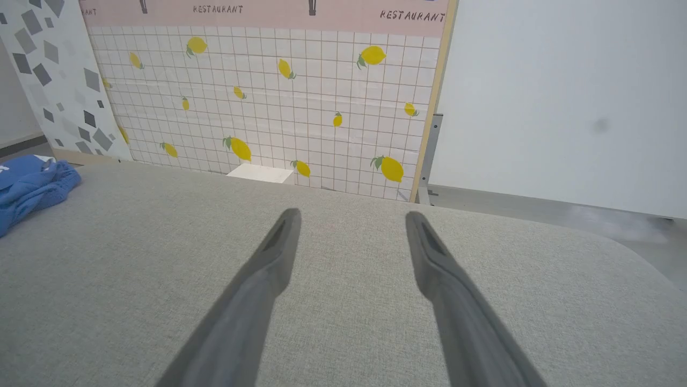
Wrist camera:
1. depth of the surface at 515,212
1.072 m
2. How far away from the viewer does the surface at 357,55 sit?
0.794 m
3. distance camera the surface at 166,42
0.899 m
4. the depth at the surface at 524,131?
0.928 m
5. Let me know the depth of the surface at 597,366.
0.216 m
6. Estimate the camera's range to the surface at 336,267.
0.302 m
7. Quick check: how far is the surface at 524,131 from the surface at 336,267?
0.950 m
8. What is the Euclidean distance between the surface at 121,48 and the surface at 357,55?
0.882 m
